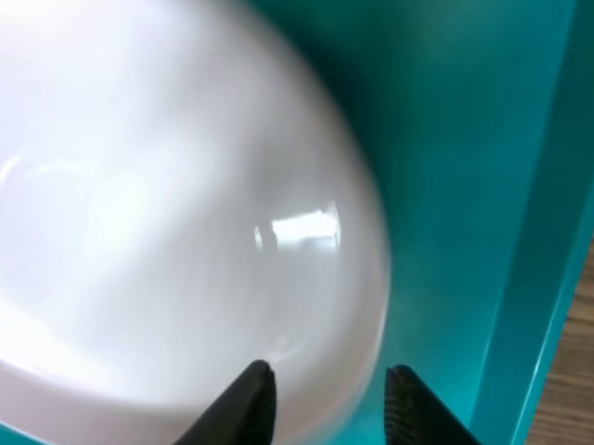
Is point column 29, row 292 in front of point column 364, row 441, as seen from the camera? Yes.
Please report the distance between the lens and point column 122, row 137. 12.9 cm.
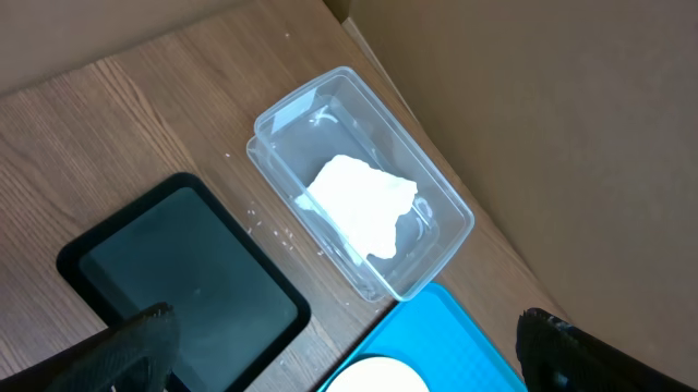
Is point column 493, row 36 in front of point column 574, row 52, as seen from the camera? No.
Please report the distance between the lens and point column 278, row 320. 49.6 cm.
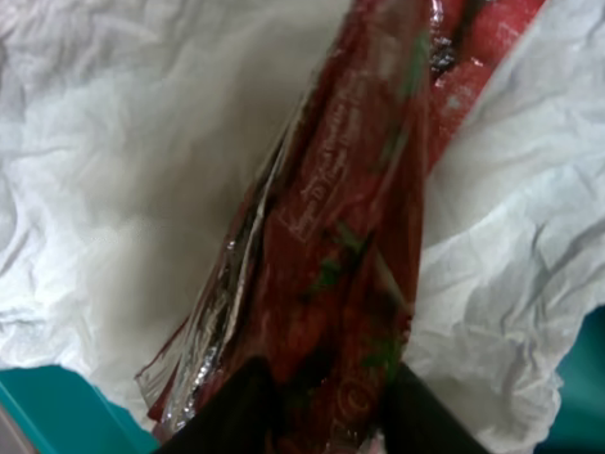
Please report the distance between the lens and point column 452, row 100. 7.5 cm.
